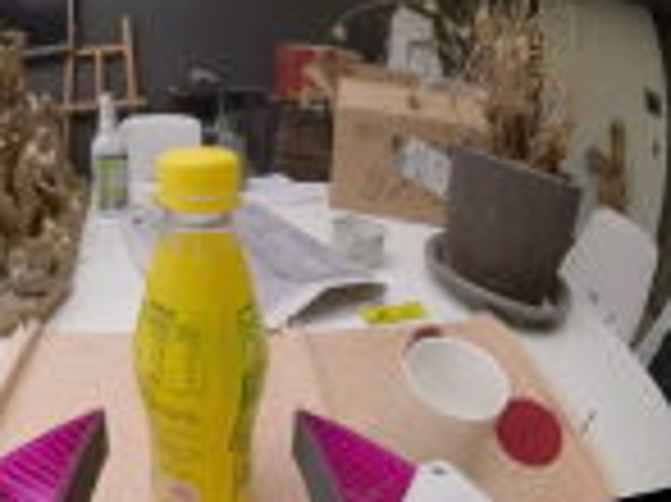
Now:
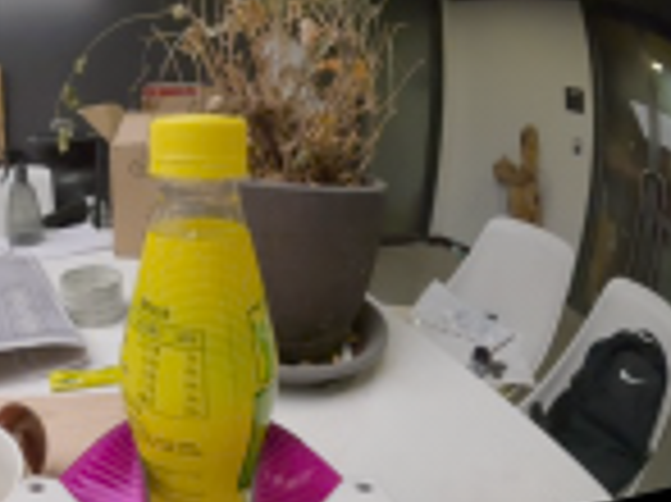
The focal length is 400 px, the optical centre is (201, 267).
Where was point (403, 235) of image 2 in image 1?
hidden
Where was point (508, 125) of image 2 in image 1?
[599, 116]
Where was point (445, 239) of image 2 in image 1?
hidden
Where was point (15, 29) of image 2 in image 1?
out of view
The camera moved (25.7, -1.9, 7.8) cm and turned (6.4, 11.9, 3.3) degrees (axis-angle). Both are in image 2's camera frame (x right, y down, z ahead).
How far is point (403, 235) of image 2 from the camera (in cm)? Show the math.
Same point in image 1: hidden, so can't triangulate
Estimated depth ≈ 353.0 cm
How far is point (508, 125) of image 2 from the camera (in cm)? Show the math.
Same point in image 1: (599, 116)
Lens distortion: too large to triangulate
Estimated depth ≈ 255.1 cm
